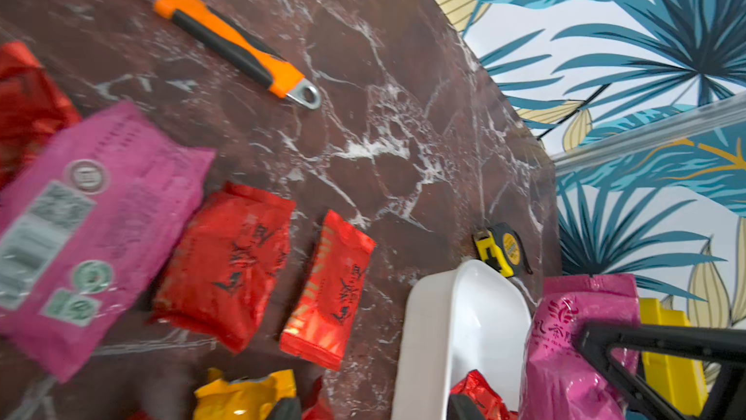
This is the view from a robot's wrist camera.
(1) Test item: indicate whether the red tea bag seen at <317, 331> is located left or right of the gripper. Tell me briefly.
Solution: Left.
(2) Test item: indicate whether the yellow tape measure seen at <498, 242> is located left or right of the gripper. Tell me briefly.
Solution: Right.
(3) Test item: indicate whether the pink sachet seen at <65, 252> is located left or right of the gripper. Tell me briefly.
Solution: Left.
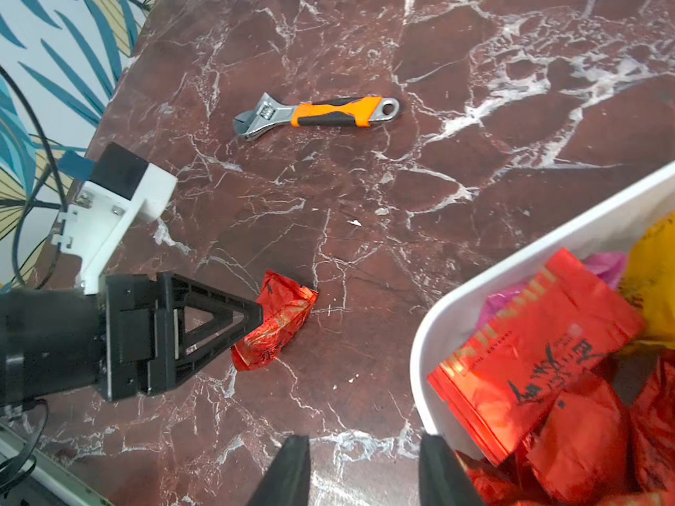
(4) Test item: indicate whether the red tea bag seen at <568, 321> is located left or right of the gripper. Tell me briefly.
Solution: Right.
